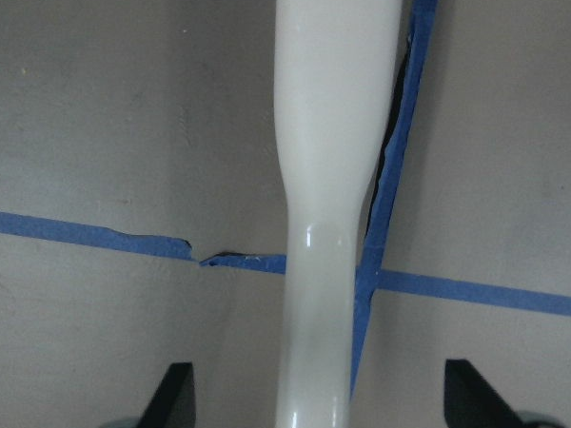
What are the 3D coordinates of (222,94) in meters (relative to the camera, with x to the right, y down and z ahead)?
(-0.027, -0.051, 0.189)

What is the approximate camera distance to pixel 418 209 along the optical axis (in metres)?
0.200

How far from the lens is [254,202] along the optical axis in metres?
0.199

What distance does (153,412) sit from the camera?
0.380 feet

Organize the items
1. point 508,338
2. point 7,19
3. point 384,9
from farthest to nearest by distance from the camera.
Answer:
point 508,338 > point 7,19 > point 384,9

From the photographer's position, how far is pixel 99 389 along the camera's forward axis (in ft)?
0.727

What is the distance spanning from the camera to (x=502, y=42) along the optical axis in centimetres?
18.3

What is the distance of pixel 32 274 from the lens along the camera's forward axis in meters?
0.207

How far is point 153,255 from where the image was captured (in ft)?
0.673

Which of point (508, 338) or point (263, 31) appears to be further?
point (508, 338)

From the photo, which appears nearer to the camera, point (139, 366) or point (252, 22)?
point (252, 22)

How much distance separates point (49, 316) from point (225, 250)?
0.301ft

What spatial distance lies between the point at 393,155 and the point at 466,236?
5.2 cm

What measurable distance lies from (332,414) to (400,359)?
0.283ft

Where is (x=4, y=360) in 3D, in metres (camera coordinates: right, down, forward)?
(-0.139, 0.073, 0.218)

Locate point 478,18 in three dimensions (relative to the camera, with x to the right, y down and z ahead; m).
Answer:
(0.080, -0.081, 0.181)

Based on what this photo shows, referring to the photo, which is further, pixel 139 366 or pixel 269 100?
pixel 139 366

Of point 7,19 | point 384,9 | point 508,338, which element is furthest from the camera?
point 508,338

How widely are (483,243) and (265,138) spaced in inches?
4.42

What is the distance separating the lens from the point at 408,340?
0.707 ft

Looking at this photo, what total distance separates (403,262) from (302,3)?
0.125 meters

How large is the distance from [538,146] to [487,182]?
26mm

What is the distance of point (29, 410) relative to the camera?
224 millimetres
